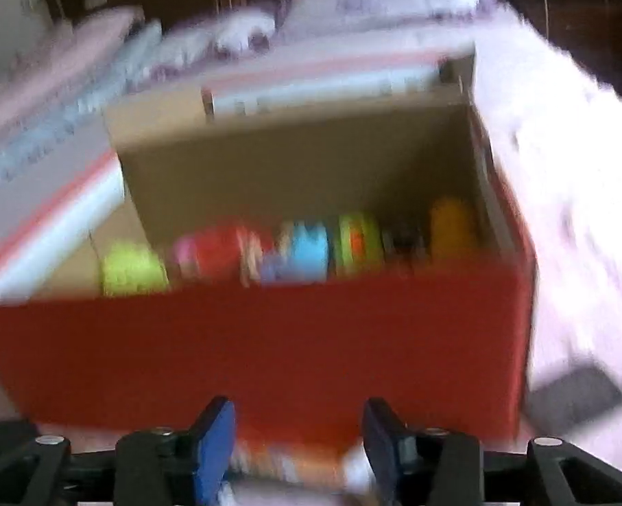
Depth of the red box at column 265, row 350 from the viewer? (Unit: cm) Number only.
23.6
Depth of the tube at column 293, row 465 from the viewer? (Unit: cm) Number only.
25.8
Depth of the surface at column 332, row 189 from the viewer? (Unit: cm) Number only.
45.3
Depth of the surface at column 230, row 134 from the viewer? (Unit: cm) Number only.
44.2
